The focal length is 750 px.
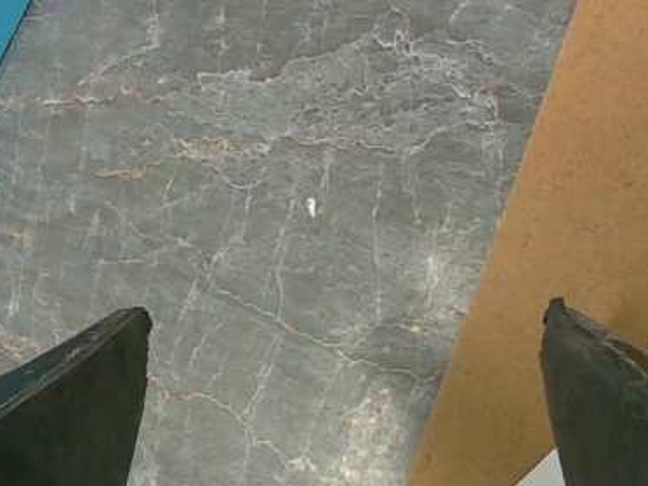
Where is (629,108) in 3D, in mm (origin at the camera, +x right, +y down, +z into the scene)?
(68, -30, 165)

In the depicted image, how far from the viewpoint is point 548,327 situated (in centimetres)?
14.1

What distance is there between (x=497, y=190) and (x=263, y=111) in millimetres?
75

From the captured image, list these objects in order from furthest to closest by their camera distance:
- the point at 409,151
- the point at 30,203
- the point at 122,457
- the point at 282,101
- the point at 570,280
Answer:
the point at 30,203, the point at 282,101, the point at 409,151, the point at 570,280, the point at 122,457

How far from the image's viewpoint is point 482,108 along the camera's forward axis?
18.7cm

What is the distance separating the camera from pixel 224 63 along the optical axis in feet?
0.75

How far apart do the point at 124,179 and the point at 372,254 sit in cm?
9.2

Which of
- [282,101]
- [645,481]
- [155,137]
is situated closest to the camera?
[645,481]

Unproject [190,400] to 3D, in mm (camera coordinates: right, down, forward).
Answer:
(-38, 45, 219)

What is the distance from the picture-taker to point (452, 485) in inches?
6.82

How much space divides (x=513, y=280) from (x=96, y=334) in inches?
3.70

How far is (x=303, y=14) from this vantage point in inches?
8.54

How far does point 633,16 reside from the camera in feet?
0.55

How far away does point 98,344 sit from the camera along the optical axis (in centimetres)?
12.0

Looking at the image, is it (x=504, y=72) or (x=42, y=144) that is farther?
(x=42, y=144)

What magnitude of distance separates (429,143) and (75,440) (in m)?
0.12

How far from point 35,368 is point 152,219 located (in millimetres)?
129

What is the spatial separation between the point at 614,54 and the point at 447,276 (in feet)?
0.21

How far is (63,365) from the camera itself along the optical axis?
0.11 meters

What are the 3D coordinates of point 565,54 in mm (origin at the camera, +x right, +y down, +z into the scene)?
(57, -44, 174)

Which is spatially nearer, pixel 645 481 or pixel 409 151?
pixel 645 481

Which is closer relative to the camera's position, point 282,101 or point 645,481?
point 645,481

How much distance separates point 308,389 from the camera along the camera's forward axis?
0.20m
